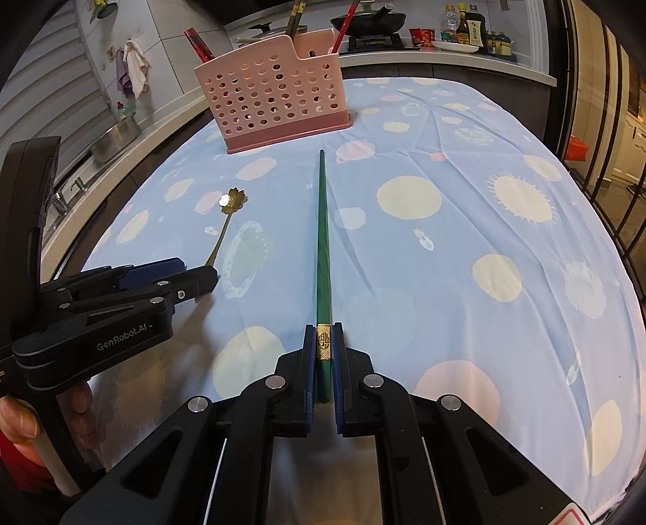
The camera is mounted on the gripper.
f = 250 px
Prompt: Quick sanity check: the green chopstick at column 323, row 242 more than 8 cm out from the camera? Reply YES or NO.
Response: YES.

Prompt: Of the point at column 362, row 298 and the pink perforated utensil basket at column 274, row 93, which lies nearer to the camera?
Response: The point at column 362, row 298.

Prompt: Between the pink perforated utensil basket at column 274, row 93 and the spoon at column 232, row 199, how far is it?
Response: Approximately 15.8 cm.

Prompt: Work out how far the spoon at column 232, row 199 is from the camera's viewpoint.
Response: Approximately 21.5 cm.

